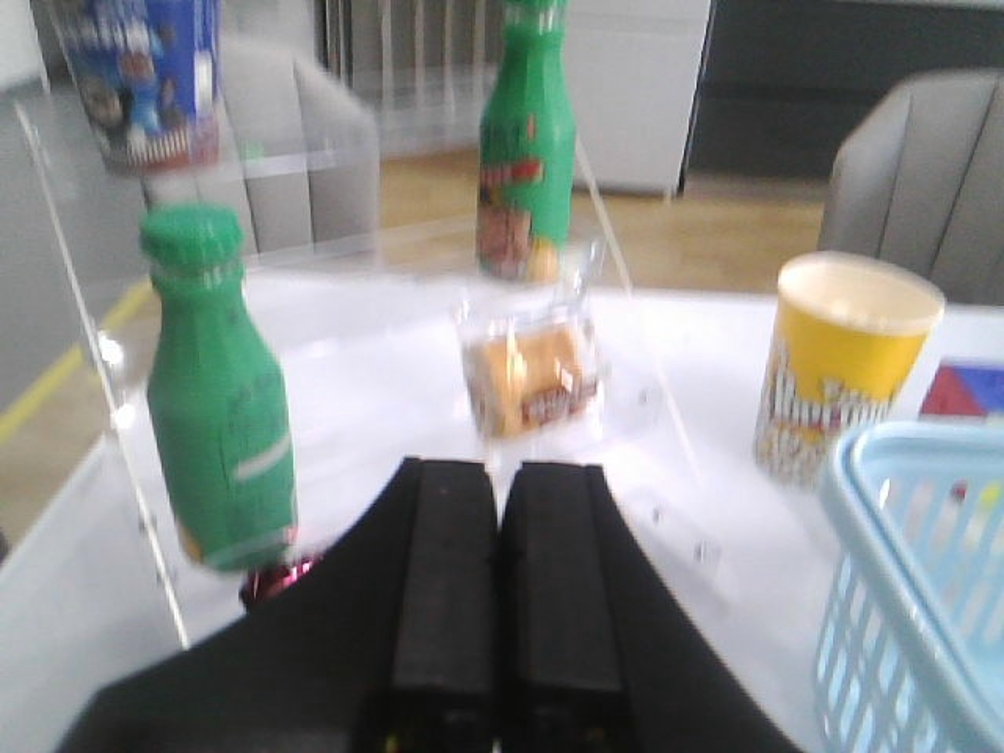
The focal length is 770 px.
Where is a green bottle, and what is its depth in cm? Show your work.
Position in the image: (217, 388)
Edge pixels: (192, 205), (238, 567)
Apparent span = sqrt((238 - 192)**2 + (567 - 205)**2) = 365 px
True span ~ 18.8 cm
Depth = focal length * true span / apparent span = 770 * 18.8 / 365 = 39.7 cm
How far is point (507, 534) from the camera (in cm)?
9.9
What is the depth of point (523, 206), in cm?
50.9
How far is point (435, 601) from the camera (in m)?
0.082
